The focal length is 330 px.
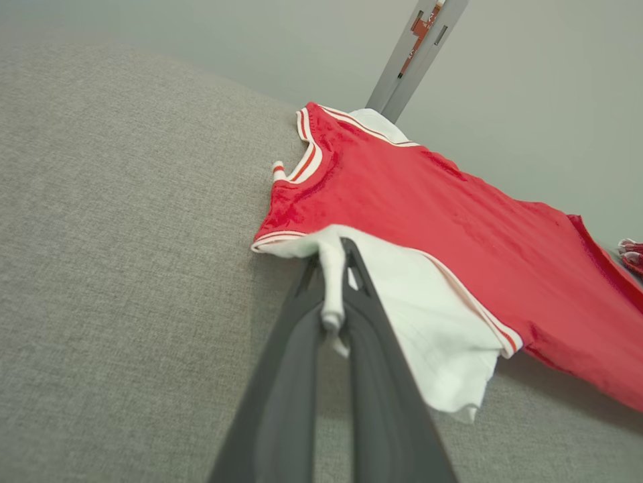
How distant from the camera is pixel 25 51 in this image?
0.255 metres

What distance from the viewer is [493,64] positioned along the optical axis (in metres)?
0.609

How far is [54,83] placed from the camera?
0.773 ft

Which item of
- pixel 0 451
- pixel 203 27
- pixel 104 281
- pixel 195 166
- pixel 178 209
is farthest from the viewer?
pixel 203 27

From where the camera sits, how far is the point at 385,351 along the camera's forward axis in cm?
6.8

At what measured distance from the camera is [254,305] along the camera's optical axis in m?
0.175

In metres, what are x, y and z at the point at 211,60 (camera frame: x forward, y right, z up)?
(0.617, -0.213, 0.353)

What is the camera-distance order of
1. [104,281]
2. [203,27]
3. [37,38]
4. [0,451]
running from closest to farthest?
[0,451], [104,281], [37,38], [203,27]

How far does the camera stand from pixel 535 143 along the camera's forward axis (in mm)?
716

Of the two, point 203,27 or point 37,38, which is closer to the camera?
point 37,38

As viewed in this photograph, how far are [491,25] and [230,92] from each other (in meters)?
0.520

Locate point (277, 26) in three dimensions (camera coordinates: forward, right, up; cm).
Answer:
(57.6, -8.0, 39.4)

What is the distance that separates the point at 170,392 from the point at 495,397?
0.597 ft

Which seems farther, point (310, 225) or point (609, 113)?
point (609, 113)

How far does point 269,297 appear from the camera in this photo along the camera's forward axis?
18.2 centimetres

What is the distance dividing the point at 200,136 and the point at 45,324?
0.170m

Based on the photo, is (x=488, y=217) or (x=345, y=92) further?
(x=345, y=92)

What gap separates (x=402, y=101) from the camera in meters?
0.665

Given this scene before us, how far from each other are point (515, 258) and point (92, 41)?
1.510 ft

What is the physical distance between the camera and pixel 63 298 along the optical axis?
142 mm

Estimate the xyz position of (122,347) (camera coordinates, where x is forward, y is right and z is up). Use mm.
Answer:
(139, -86, -46)

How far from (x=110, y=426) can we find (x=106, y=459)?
0.035 ft

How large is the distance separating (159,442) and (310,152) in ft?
0.741
